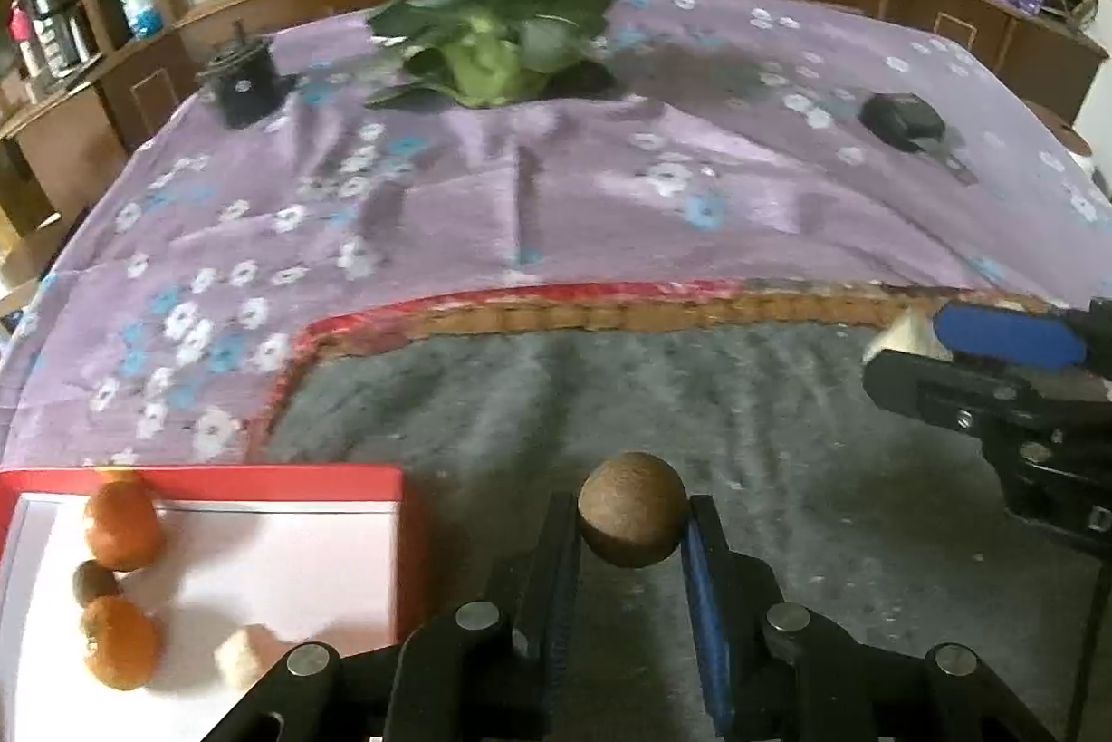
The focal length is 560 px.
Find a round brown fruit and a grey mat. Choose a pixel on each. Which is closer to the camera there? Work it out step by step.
Round brown fruit: pixel (632, 519), depth ≈ 10.5 cm
Grey mat: pixel (816, 442), depth ≈ 19.3 cm
Comparison: 10.5 < 19.3
Closer to the camera: round brown fruit
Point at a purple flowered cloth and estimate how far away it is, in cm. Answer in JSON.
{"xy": [544, 170], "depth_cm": 28.5}
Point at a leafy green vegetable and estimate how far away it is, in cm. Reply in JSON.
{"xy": [490, 25], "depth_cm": 28.0}
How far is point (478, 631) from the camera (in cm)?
7.4
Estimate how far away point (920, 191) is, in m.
0.30
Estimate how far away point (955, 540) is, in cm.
17.2
